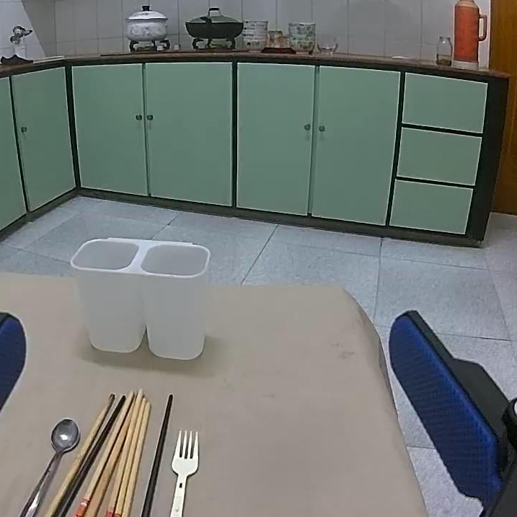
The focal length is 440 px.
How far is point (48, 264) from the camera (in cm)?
175.2
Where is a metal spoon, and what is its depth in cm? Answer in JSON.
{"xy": [65, 437], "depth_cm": 37.5}
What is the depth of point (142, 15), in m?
2.229
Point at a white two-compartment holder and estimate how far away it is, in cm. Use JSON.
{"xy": [143, 308], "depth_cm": 48.9}
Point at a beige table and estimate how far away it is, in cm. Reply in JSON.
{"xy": [279, 481], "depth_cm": 33.5}
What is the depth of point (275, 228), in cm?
206.1
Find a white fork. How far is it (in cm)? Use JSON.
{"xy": [179, 488], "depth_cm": 32.8}
